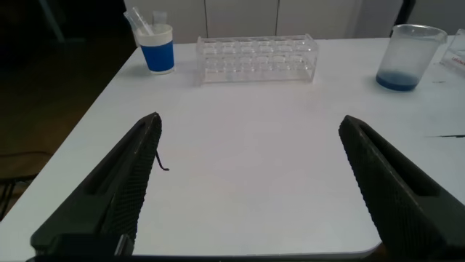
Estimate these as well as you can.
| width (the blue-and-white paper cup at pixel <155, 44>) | 6.2 centimeters. |
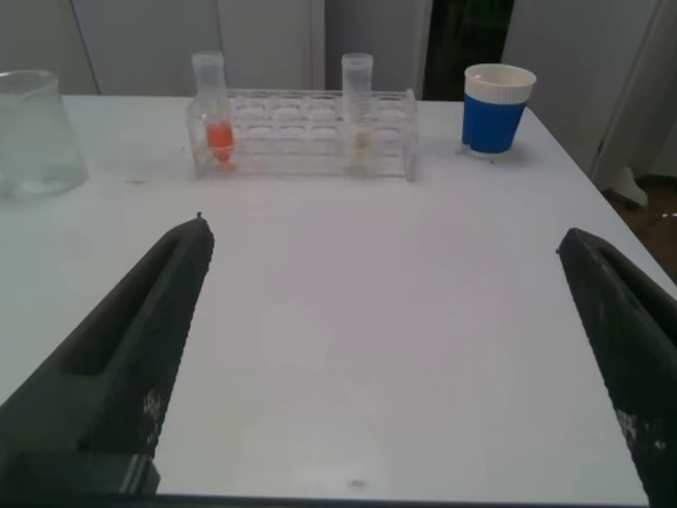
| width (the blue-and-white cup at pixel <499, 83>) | 6.5 centimeters. |
